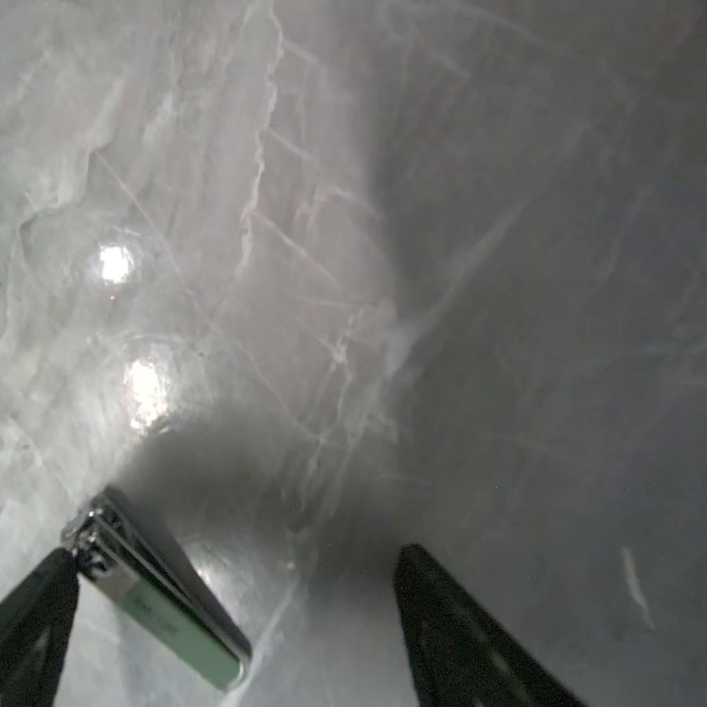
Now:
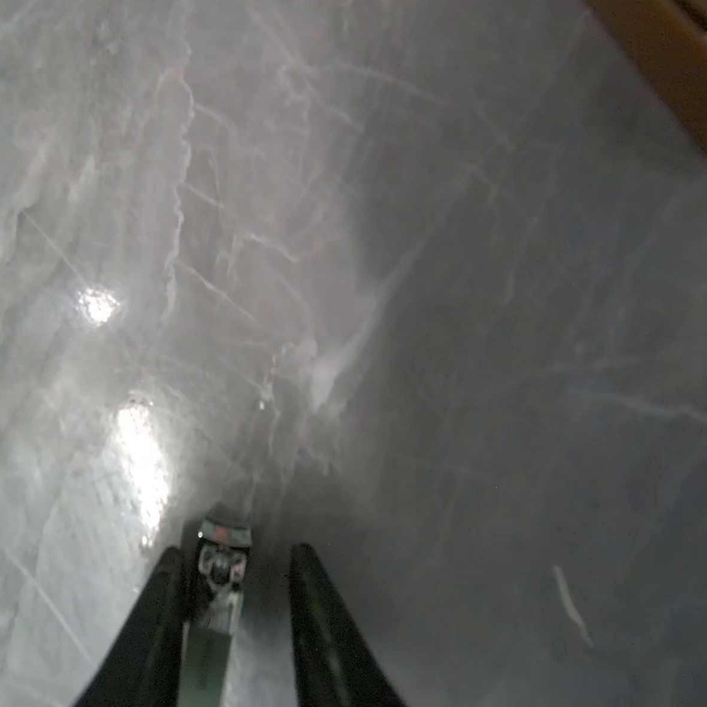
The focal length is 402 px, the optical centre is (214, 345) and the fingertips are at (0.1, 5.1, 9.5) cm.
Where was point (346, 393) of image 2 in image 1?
[423, 361]
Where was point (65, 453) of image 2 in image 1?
[130, 402]
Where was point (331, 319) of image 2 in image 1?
[413, 283]
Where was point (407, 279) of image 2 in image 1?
[500, 245]
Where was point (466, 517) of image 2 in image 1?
[537, 493]
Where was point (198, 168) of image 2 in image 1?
[283, 113]
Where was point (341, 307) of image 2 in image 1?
[425, 271]
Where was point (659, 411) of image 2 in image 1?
out of view
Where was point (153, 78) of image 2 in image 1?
[240, 10]
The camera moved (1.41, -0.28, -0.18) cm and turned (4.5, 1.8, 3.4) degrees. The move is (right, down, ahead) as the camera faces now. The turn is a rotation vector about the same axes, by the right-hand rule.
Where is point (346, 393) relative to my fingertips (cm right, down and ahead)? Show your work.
Same point in image 1: (423, 361)
Lens distortion: small
With the camera's turn undone = (423, 361) rotated by (-4.5, -1.8, -3.4) degrees = (410, 380)
Parallax in x = 410 - 346 = 64 px
Pixels from centre = 410 - 214 = 196 px
Depth = (focal length × move right - pixels from centre × move ahead) / parallax = (402 × 1.41 - 196 × (-0.18)) / 64 = (566.82 - (-35.28)) / 64 = 602.1 / 64 = 9.4 cm
Right of the camera = (x - centre x) × depth / focal length = (346 - 214) × 9.4 / 402 = 3.1 cm
Down from the camera = (y - centre y) × depth / focal length = (393 - 345) × 9.4 / 402 = 1.1 cm
Offset = (right, down, depth) - fingertips = (3.1, 1.1, 9.4) - (0.1, 5.1, 9.5) = (3.0, -4.0, -0.1) cm
Between the fingers? no
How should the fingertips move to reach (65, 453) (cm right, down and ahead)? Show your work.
Same point in image 1: (130, 402)
Lens distortion: small
With the camera's turn undone = (130, 402) rotated by (-4.5, -1.8, -3.4) degrees = (120, 441)
Parallax in x = 120 - 65 = 55 px
Pixels from centre = 120 - 214 = -94 px
Depth = (focal length × move right - pixels from centre × move ahead) / parallax = (402 × 1.41 - (-94) × (-0.18)) / 55 = (566.82 - 16.92) / 55 = 549.9 / 55 = 10.0 cm
Right of the camera ≈ -3.7 cm
Down from the camera ≈ 2.5 cm
Offset = (right, down, depth) - fingertips = (-3.7, 2.5, 10.0) - (0.1, 5.1, 9.5) = (-3.8, -2.6, 0.5) cm
Between the fingers? no
